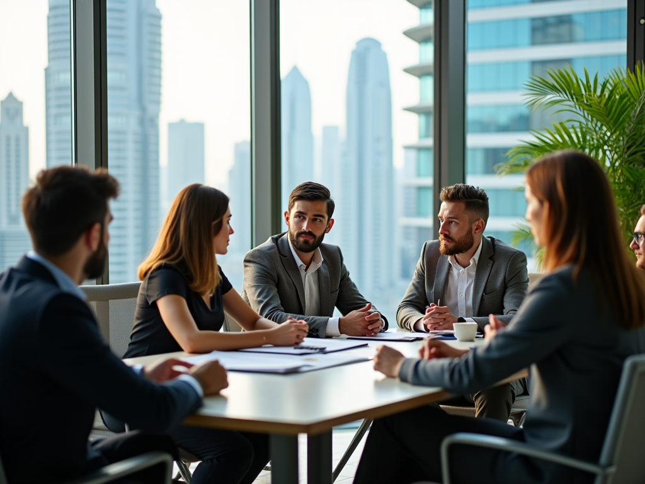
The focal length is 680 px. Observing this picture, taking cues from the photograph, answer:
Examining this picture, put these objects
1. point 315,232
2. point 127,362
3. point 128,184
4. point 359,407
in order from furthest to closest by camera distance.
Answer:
point 128,184, point 315,232, point 127,362, point 359,407

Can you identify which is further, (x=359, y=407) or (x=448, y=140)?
(x=448, y=140)

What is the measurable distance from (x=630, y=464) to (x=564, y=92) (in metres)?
3.25

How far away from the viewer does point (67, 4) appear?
388 cm

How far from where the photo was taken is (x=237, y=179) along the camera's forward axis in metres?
4.64

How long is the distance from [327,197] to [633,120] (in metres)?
2.12

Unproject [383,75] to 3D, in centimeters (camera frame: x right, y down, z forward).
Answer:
(42, -115, 477)

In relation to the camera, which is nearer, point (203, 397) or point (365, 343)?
point (203, 397)

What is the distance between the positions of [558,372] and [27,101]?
3174 mm

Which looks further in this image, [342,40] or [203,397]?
[342,40]

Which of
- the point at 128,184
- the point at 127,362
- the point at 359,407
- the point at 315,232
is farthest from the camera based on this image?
the point at 128,184

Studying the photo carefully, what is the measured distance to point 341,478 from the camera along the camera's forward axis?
137 inches

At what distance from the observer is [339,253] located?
140 inches

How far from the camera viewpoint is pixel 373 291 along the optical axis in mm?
4859

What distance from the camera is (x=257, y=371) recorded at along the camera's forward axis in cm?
202

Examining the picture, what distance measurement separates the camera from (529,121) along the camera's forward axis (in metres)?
4.84

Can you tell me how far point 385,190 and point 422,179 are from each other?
0.28m

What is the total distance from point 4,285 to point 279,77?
3275mm

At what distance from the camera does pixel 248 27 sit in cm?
459

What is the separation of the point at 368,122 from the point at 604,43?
1.72m

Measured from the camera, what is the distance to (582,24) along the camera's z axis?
475cm

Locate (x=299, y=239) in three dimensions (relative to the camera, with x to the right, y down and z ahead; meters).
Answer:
(-0.11, -0.01, 3.34)

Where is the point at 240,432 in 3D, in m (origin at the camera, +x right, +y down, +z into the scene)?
(-0.29, 0.66, 2.38)
